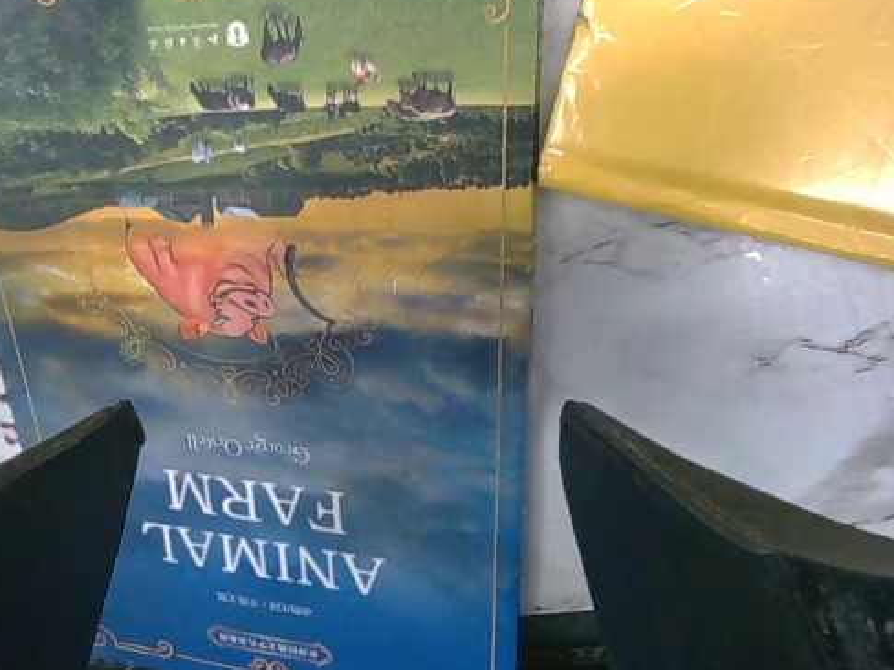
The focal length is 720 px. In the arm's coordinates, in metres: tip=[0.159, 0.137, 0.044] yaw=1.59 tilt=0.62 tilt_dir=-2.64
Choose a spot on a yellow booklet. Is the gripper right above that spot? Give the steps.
Yellow booklet: pixel (757, 86)
Spot straight below the gripper: (382, 380)
Error right in the picture: about 0.071 m
Error up in the picture: about 0.066 m
Picture right, in the arm's axes = (cos(yaw), sin(yaw)) = (cos(1.59), sin(1.59)) = (-0.019, 1.000)
Picture up, in the arm's axes = (-sin(yaw), cos(yaw)) = (-1.000, -0.019)
Move = error right * picture right + error up * picture up = 0.071 * (-0.019, 1.000) + 0.066 * (-1.000, -0.019) = (-0.067, 0.070) m
Goal = tip + move = (0.159, 0.137) + (-0.067, 0.070) = (0.092, 0.207) m
Distance to move = sqrt((-0.067)^2 + 0.070^2) = 0.097 m
Lined up (within 0.02 m)? 0.097 >= 0.02, so no
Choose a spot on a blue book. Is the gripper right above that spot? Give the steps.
Blue book: pixel (240, 141)
Spot straight below the gripper: (382, 380)
Error right in the picture: about -0.031 m
Error up in the picture: about 0.056 m
Picture right, in the arm's axes = (cos(yaw), sin(yaw)) = (cos(1.59), sin(1.59)) = (-0.019, 1.000)
Picture up, in the arm's axes = (-sin(yaw), cos(yaw)) = (-1.000, -0.019)
Move = error right * picture right + error up * picture up = -0.031 * (-0.019, 1.000) + 0.056 * (-1.000, -0.019) = (-0.055, -0.032) m
Goal = tip + move = (0.159, 0.137) + (-0.055, -0.032) = (0.104, 0.105) m
Distance to move = sqrt((-0.055)^2 + (-0.032)^2) = 0.064 m
Lined up (within 0.02 m)? 0.064 >= 0.02, so no
